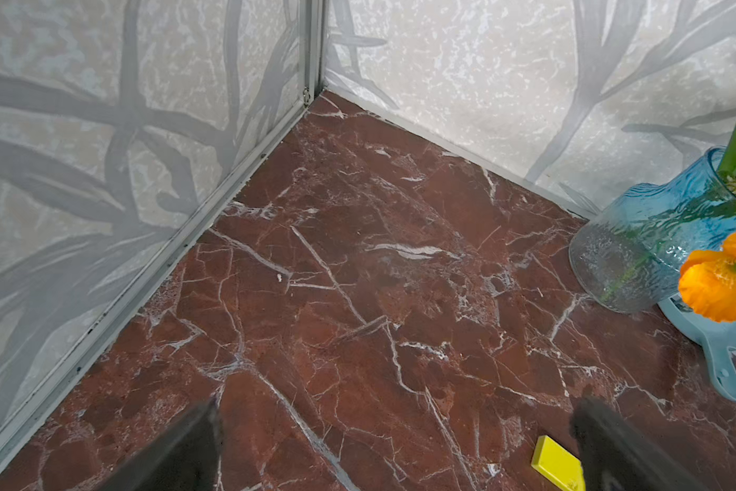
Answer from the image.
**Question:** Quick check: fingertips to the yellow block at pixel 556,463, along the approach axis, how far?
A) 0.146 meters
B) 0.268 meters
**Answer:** A

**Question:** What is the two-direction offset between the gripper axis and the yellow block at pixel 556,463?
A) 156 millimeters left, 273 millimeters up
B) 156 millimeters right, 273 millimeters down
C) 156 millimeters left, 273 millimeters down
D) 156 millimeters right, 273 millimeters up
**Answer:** B

